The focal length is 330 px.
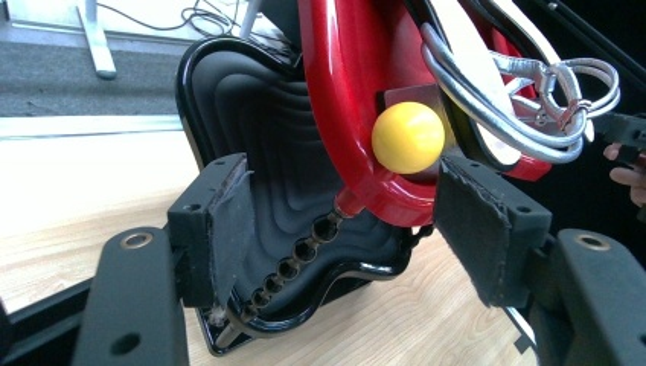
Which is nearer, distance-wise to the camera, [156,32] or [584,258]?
[584,258]

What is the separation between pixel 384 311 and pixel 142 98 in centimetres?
132.6

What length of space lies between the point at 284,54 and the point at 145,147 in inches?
73.51

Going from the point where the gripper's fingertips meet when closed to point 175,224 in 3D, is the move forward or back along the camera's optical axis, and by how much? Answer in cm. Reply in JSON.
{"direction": "back", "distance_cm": 4.0}

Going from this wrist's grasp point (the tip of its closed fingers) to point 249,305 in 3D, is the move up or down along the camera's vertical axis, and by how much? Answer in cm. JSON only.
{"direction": "down", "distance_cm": 9.7}

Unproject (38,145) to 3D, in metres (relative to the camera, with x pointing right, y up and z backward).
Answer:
(-0.355, 0.047, -0.409)

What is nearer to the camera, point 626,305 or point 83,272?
point 626,305

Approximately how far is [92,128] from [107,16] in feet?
2.470

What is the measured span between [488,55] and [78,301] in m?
0.195

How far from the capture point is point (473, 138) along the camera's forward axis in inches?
5.56

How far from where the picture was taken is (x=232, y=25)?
2.040 metres

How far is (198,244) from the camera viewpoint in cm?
7.4

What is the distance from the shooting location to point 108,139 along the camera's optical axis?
459mm

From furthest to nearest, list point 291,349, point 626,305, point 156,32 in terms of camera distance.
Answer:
point 156,32 > point 291,349 > point 626,305

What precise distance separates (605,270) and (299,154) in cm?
34.6

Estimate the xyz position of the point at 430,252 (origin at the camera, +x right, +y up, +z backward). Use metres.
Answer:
(0.208, -0.134, -0.639)

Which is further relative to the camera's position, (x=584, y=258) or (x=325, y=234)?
(x=325, y=234)

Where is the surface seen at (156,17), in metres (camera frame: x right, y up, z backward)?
(-0.880, 0.873, -1.730)

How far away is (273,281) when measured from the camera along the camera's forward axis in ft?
0.810

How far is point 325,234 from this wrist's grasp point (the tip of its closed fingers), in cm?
8.6

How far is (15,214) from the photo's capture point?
353mm

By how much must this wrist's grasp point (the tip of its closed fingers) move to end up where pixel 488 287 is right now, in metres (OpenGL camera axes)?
(0.031, -0.018, 0.032)

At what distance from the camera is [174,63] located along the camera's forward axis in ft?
5.206

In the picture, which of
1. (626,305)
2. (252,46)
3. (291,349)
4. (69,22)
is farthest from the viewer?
(69,22)

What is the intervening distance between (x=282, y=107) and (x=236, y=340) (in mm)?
272

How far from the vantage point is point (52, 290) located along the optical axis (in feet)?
1.078

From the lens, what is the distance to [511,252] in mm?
74
